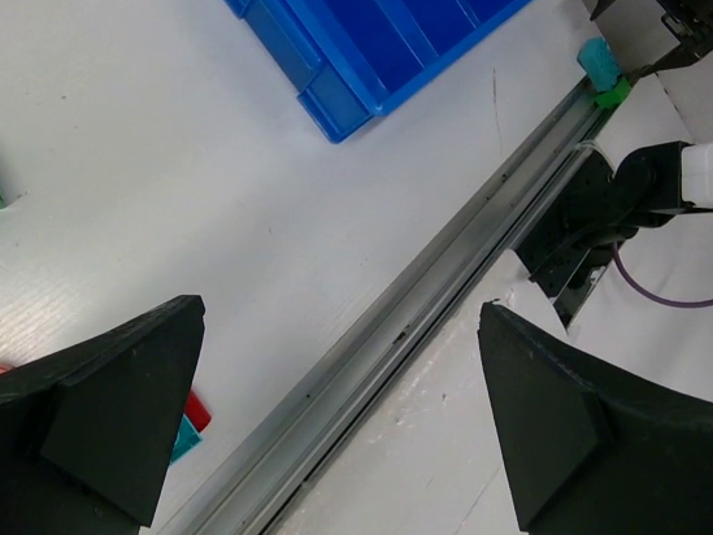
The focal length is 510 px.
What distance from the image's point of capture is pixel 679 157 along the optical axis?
17.96 inches

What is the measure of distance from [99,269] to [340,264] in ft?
0.633

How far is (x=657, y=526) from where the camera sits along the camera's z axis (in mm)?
65

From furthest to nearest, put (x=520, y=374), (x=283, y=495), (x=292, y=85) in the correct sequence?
1. (x=292, y=85)
2. (x=283, y=495)
3. (x=520, y=374)

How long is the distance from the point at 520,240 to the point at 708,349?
37.8 centimetres

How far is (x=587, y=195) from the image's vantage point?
55.8 centimetres

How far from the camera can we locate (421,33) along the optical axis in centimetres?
51.4

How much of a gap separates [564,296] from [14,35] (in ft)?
1.867

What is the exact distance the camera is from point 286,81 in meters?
0.447

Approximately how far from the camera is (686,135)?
72.6cm

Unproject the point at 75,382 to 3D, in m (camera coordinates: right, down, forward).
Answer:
(-0.047, 0.019, 0.085)

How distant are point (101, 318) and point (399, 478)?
281mm

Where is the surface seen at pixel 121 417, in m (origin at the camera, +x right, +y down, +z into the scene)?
(-0.047, 0.030, 0.102)

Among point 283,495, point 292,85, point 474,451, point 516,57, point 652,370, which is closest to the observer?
point 283,495

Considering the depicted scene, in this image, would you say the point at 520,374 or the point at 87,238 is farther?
the point at 87,238

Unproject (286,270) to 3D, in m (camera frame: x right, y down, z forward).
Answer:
(-0.059, 0.003, 0.429)

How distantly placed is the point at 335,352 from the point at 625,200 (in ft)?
1.043

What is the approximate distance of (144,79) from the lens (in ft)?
1.284

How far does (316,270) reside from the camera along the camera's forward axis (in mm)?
442

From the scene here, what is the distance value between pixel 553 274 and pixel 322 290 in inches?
10.87

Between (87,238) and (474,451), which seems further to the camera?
(474,451)

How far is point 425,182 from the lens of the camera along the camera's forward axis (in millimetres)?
507

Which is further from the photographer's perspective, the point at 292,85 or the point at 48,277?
the point at 292,85
